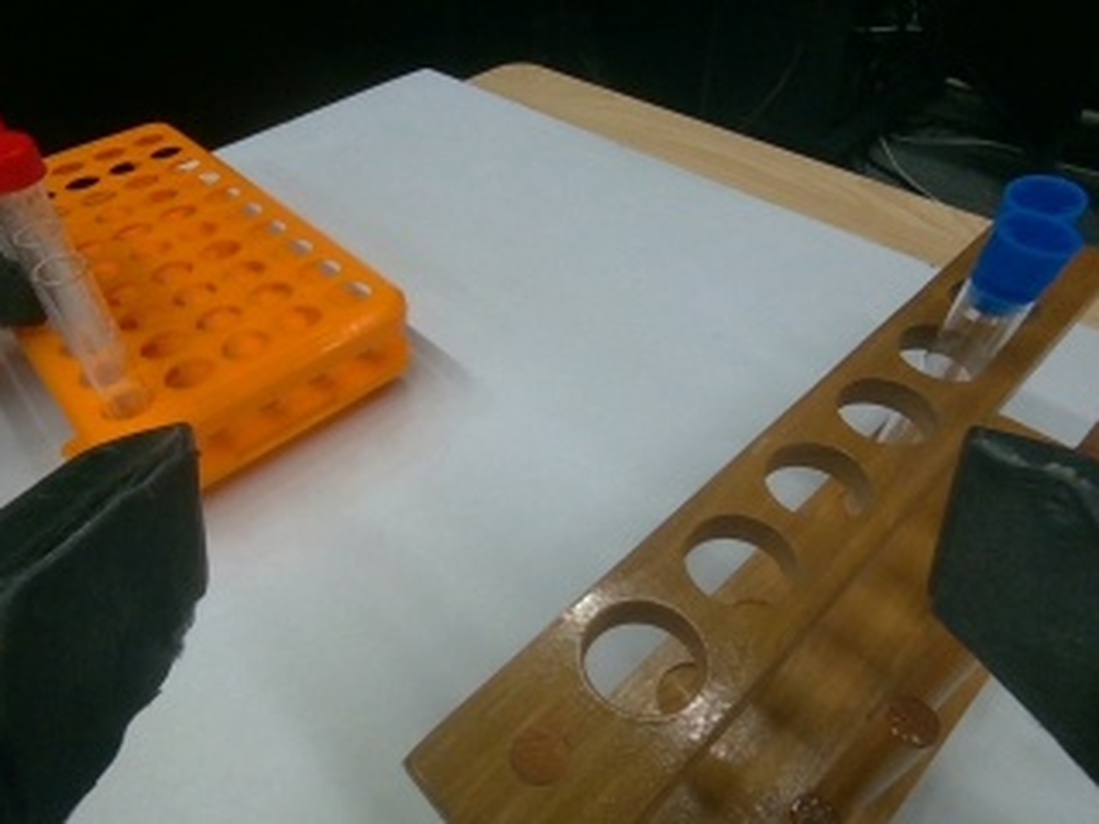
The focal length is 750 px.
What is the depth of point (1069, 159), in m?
1.629
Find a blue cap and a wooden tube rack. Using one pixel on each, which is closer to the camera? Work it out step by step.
Blue cap: at (1035, 245), depth ~ 16.3 cm
Wooden tube rack: at (578, 736), depth ~ 12.9 cm
Depths: 12.9 < 16.3
Answer: wooden tube rack
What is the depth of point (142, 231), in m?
0.341
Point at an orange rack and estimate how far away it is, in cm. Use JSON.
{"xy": [262, 321], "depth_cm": 28.2}
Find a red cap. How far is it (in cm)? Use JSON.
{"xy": [1, 166], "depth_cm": 22.0}
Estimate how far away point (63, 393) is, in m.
0.258
